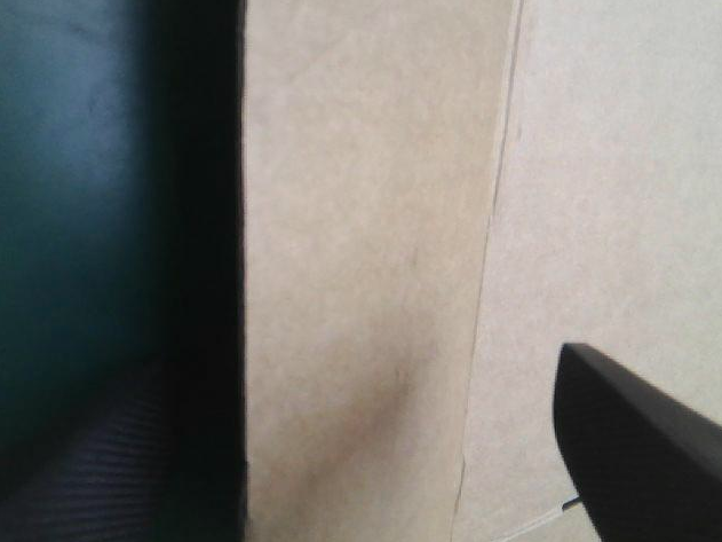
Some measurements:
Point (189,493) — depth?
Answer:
Approx. 13.0 centimeters.
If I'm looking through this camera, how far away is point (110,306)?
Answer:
Approx. 10.9 centimeters.
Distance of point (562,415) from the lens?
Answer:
Approx. 11.8 centimeters.
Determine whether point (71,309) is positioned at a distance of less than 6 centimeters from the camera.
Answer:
No.
